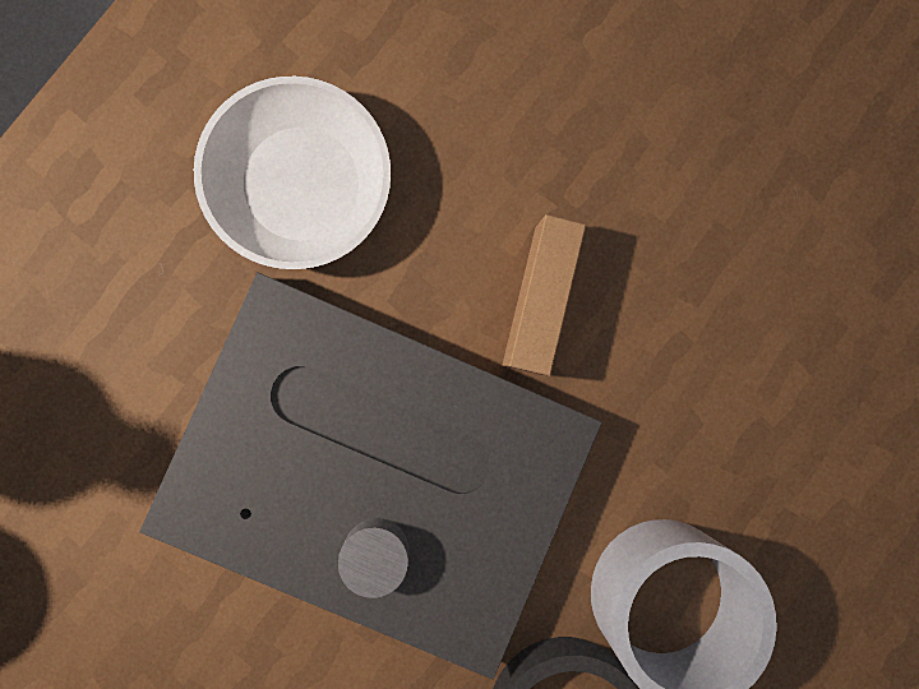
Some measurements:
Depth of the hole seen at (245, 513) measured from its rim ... 0.6 cm
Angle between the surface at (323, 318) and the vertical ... 90 degrees
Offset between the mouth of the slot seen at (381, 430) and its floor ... 0.4 cm
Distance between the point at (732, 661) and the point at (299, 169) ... 38.6 cm
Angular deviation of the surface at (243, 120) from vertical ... 38 degrees
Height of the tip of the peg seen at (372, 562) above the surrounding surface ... 2.0 cm
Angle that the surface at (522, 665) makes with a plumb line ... 1 degree
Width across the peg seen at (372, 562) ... 3.8 cm
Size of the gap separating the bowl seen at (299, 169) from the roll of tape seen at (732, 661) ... 23.8 cm
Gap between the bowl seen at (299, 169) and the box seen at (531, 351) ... 9.1 cm
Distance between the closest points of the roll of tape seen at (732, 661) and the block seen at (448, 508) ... 4.0 cm
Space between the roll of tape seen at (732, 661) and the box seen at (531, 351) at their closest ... 11.2 cm
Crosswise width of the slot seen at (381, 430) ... 3.4 cm
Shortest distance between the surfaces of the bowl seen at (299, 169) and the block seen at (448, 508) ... 0.6 cm
